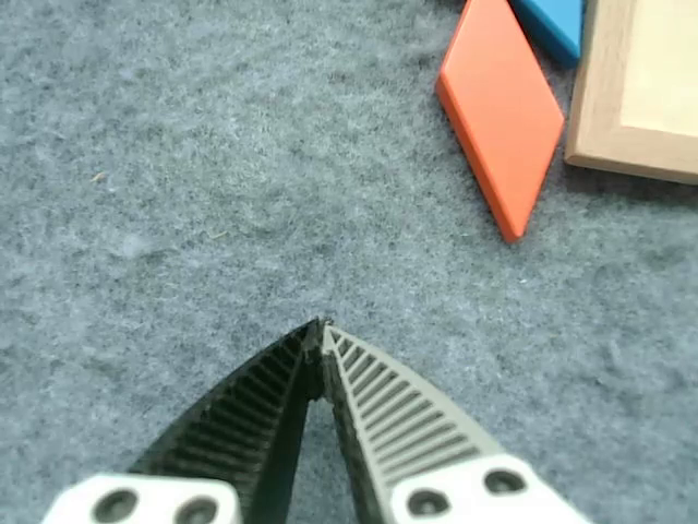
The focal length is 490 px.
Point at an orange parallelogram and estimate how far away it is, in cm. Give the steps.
Position in the image: (493, 90)
Edge pixels: (457, 136), (552, 93)
Size in the image = √((552 - 457)² + (136 - 93)²) = 104 px
Physical size ≈ 2.6 cm
Depth = focal length × physical size / size in the image = 490 × 2.6 / 104 = 12.2 cm
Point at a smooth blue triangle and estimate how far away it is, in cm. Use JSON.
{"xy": [551, 22], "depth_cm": 12.9}
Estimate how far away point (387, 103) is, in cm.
13.8
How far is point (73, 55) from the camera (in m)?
0.148
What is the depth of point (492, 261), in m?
0.133
